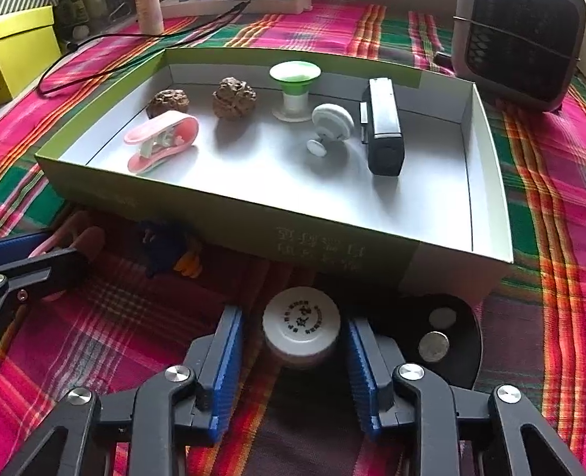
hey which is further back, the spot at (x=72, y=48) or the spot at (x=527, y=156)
the spot at (x=72, y=48)

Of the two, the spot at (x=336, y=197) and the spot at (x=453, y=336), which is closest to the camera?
the spot at (x=453, y=336)

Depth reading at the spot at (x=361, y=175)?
172 mm

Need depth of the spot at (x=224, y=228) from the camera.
133 mm

